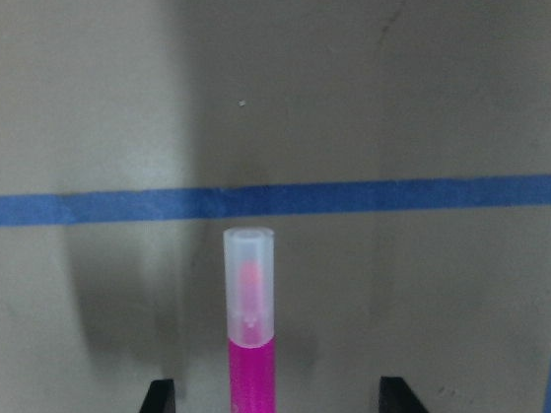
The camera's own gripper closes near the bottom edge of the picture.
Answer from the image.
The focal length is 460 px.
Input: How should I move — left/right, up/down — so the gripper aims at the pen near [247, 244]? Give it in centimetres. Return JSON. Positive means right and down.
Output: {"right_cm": -1.0, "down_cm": -5.6}
